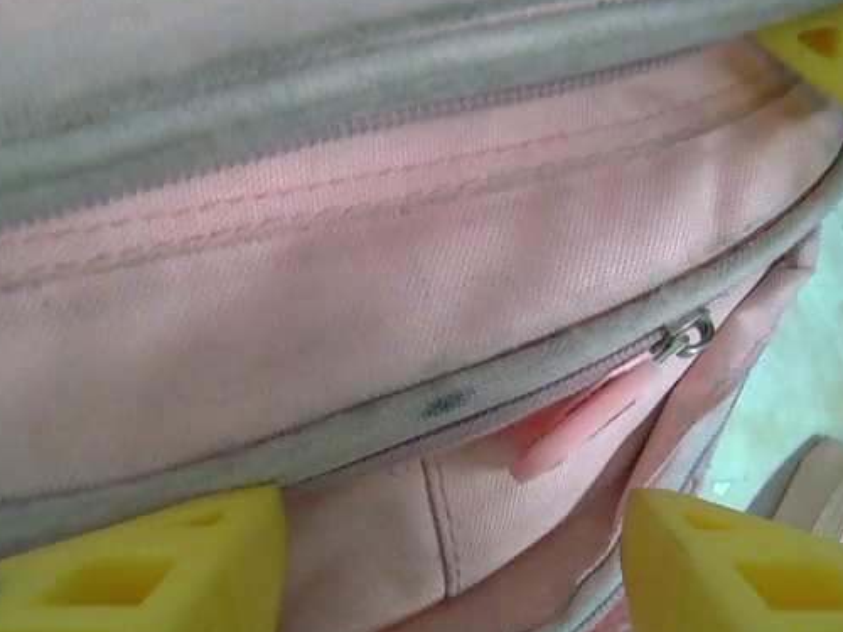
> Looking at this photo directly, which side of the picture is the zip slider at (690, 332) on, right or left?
right
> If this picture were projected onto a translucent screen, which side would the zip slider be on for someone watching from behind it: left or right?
left
